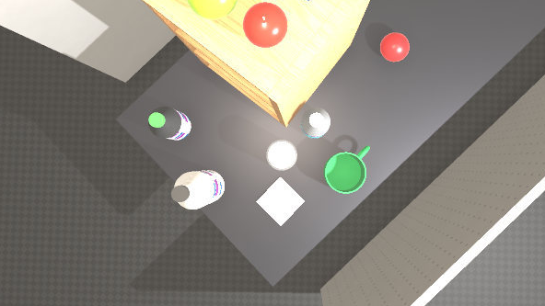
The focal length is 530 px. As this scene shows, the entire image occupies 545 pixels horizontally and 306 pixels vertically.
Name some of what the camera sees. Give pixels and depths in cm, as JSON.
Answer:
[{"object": "ball", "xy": [394, 47], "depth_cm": 116.7}, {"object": "mug", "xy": [346, 171], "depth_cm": 122.9}, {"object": "bottle", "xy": [169, 123], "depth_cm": 109.4}]

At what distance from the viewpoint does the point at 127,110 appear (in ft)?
4.139

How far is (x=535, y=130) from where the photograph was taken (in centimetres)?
139.6

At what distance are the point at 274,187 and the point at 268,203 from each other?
42mm

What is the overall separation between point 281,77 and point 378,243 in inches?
45.07

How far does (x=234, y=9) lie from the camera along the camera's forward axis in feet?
2.426

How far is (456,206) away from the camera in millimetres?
1407

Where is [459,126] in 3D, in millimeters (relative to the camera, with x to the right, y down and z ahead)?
(669, -95, 1857)

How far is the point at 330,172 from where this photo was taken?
1230mm

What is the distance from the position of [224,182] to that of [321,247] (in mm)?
742

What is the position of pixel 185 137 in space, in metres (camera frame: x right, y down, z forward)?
(-0.203, -0.037, 1.241)

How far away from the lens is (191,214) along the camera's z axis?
6.235ft

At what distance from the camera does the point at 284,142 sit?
111.9cm

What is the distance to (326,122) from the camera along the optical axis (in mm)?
1111
